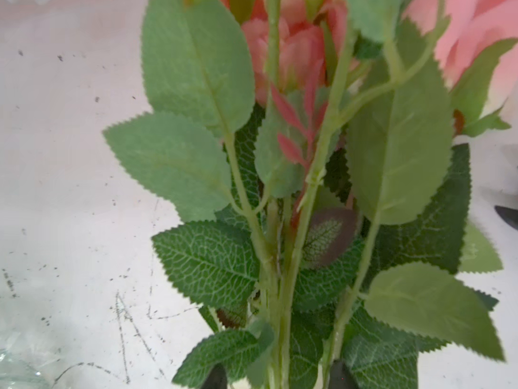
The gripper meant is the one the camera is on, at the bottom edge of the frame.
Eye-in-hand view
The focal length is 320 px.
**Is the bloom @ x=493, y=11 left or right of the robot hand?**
right

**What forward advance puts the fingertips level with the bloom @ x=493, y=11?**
7.6 cm

